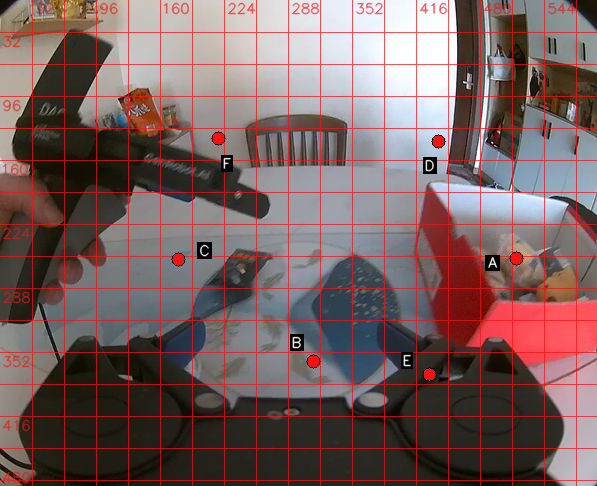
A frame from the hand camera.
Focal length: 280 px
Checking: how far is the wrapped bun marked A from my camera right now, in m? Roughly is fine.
0.26 metres.

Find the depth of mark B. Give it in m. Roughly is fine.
0.26 metres.

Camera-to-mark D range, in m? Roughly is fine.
1.17 metres.

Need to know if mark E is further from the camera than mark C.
Nope.

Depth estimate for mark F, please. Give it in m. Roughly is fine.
1.24 metres.

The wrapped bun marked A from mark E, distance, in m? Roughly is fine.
0.31 metres.

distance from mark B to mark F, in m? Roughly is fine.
1.25 metres.

